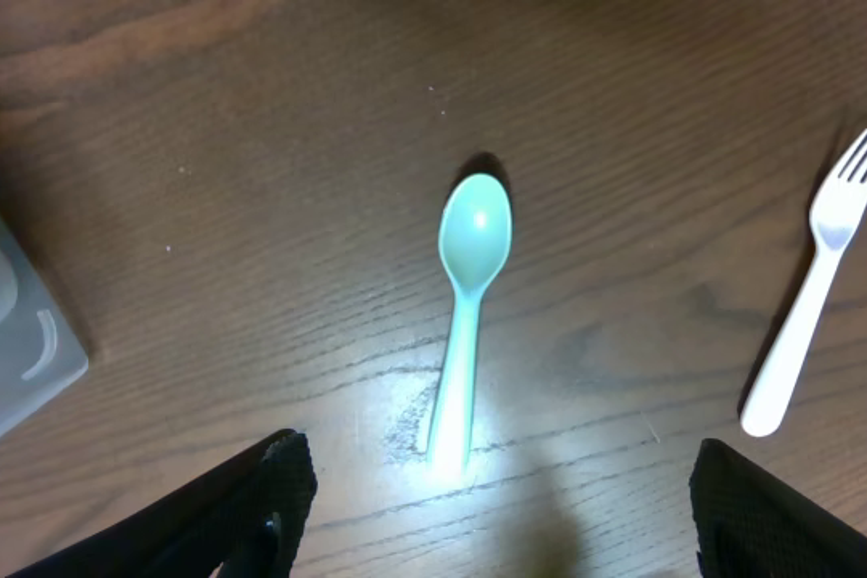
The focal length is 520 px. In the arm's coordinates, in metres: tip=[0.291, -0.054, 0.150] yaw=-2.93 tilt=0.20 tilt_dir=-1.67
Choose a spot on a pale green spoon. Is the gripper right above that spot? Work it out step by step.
Pale green spoon: pixel (464, 321)
Where the gripper would land: (475, 285)
Gap right in the image: about -0.005 m
Gap up in the image: about -0.019 m
Image right, in the arm's axes = (cos(yaw), sin(yaw)) = (cos(-2.93), sin(-2.93)) = (-0.978, -0.210)
Image up, in the arm's axes = (-sin(yaw), cos(yaw)) = (0.210, -0.978)
Move = gap right * image right + gap up * image up = -0.005 * (-0.978, -0.210) + (-0.019) * (0.210, -0.978) = (0.001, 0.020) m
New position = tip + move = (0.291, -0.054) + (0.001, 0.020) = (0.292, -0.034) m
Length of the move = sqrt(0.001^2 + 0.020^2) = 0.02002 m
Lined up (within 0.02 m)? 0.02002 >= 0.02, so no
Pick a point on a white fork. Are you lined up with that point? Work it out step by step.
White fork: pixel (813, 297)
Where the gripper would land: (475, 285)
Gap right in the image: about 0.165 m
Gap up in the image: about -0.008 m
Image right, in the arm's axes = (cos(yaw), sin(yaw)) = (cos(-2.93), sin(-2.93)) = (-0.978, -0.210)
Image up, in the arm's axes = (-sin(yaw), cos(yaw)) = (0.210, -0.978)
Move = gap right * image right + gap up * image up = 0.165 * (-0.978, -0.210) + (-0.008) * (0.210, -0.978) = (-0.163, -0.027) m
New position = tip + move = (0.291, -0.054) + (-0.163, -0.027) = (0.128, -0.081) m
Length of the move = sqrt((-0.163)^2 + (-0.027)^2) = 0.165 m
Lined up (within 0.02 m)? 0.165 >= 0.02, so no
